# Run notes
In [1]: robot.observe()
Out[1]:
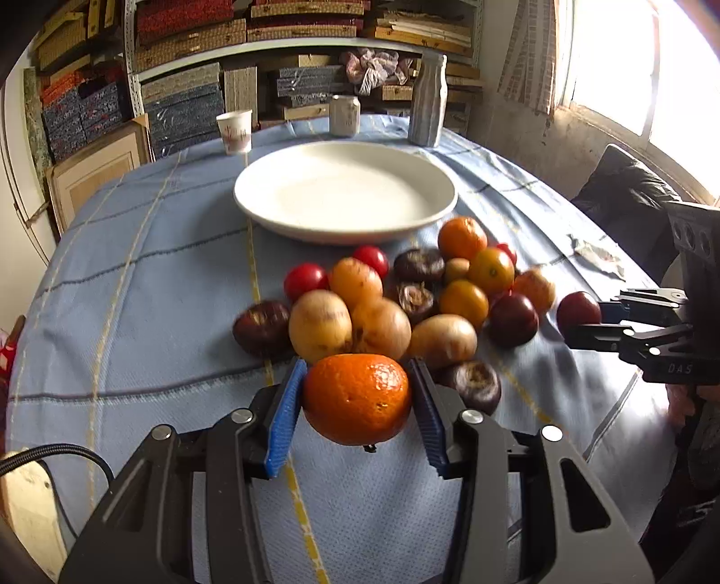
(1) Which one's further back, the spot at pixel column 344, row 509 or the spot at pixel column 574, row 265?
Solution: the spot at pixel column 574, row 265
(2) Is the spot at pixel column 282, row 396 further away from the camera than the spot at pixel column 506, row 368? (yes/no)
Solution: no
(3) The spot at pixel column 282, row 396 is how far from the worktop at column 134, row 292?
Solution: approx. 229 mm
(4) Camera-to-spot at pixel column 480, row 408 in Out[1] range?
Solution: approx. 134 mm
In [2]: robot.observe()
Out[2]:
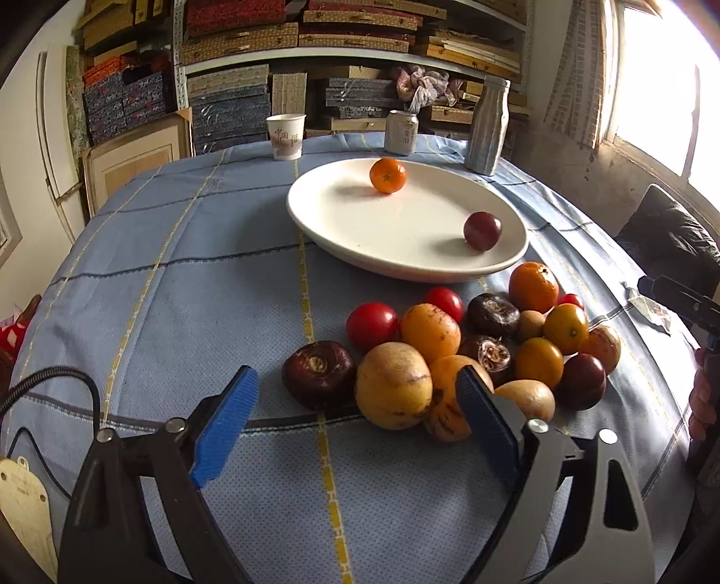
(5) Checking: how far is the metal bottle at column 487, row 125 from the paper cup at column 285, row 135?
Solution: approx. 378 mm
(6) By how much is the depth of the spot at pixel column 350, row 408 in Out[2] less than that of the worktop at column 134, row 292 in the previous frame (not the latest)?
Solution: 58 mm
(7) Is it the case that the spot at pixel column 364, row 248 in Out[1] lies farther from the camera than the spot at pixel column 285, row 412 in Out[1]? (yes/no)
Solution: yes
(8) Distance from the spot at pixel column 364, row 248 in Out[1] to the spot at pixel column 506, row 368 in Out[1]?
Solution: approx. 141 mm
